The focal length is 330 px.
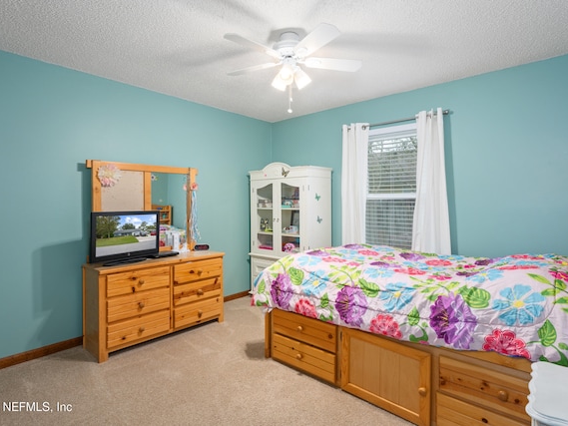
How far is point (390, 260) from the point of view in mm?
2758

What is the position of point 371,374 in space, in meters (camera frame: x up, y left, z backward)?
(-1.07, -0.58, -2.17)

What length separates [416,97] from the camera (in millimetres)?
3589

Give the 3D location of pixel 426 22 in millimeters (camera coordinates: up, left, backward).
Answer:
(1301, -974, -2239)

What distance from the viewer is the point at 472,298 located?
5.89ft

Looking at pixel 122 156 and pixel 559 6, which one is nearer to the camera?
pixel 559 6

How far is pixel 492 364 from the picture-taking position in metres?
1.73

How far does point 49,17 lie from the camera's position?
2163mm

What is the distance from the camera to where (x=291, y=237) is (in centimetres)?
431

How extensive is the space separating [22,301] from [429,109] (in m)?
4.28

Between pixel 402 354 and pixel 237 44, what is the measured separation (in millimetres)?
2491

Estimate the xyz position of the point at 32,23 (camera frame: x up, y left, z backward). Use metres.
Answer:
(1.30, 1.73, -2.24)

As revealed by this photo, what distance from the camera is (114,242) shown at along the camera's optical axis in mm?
2993

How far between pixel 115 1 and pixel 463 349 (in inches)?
113

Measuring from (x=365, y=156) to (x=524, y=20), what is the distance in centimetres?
196

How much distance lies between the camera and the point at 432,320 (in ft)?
6.20

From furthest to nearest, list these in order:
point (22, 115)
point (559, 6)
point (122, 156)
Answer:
point (122, 156), point (22, 115), point (559, 6)

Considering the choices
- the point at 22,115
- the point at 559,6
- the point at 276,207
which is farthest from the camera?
the point at 276,207

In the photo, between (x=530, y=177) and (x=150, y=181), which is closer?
(x=530, y=177)

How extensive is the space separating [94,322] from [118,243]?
0.70m

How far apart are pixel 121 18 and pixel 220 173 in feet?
7.57

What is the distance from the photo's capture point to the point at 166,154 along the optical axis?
12.3ft

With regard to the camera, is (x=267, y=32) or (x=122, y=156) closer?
(x=267, y=32)
